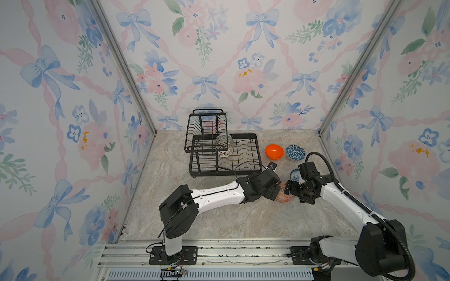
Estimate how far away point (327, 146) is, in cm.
119.8
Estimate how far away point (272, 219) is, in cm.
85.6
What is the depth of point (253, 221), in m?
0.853
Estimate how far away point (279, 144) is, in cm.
115.4
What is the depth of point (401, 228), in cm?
42.0
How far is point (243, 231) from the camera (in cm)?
82.5
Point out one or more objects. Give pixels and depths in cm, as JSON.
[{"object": "green geometric pattern bowl", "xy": [229, 139], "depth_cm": 109.6}, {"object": "orange plastic bowl", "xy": [273, 152], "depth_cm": 108.0}, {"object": "blue triangle pattern bowl", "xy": [294, 152], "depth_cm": 109.3}]
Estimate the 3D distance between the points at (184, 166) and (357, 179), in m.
0.953
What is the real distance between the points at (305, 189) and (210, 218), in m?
0.462
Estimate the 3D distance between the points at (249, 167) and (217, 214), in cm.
32.2
